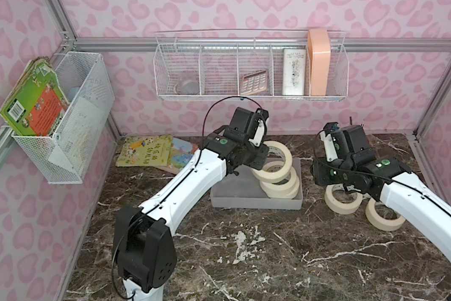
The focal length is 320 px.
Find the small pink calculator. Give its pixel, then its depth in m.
(251, 83), 0.963 m
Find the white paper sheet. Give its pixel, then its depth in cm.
(80, 117), 87.8 cm
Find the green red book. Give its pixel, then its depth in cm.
(34, 104), 73.0 cm
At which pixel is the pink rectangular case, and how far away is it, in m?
(319, 40), 0.831 m
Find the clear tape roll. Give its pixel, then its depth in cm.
(188, 83), 95.1 cm
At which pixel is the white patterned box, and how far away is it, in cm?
(293, 60), 93.9 cm
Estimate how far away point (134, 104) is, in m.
1.163
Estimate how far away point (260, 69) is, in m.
1.020
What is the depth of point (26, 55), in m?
0.798
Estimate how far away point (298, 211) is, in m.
1.015
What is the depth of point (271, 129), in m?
1.266
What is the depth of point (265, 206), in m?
1.016
